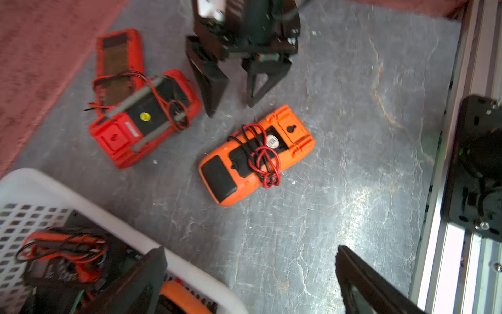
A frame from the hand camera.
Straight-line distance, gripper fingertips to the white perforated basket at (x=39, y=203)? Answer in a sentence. From the fingertips, the distance to the white perforated basket comes to 33.2 cm.
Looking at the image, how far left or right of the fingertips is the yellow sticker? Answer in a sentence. The lateral move that lines the hand up with the yellow sticker is 16.3 cm left.
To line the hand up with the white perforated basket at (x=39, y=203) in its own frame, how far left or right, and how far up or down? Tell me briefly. Move 29.4 cm left and 7.9 cm down.
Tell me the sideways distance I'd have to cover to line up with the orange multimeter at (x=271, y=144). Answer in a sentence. With respect to the gripper tips, the lateral displacement of the orange multimeter at (x=271, y=144) is 3.2 cm right.
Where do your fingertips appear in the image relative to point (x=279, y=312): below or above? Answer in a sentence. The fingertips appear above point (x=279, y=312) in the image.
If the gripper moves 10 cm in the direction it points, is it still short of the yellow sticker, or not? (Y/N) Y
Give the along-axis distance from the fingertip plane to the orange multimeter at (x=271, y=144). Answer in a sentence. The remaining forward travel before the fingers are even with the orange multimeter at (x=271, y=144) is 17.7 cm.
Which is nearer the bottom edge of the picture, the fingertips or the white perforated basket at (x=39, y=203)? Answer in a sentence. The fingertips are nearer the bottom of the picture than the white perforated basket at (x=39, y=203).
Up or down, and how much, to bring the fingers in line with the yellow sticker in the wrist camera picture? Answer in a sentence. In the wrist camera image, the vertical offset of the yellow sticker from the gripper's pointing line is 1.3 cm up.
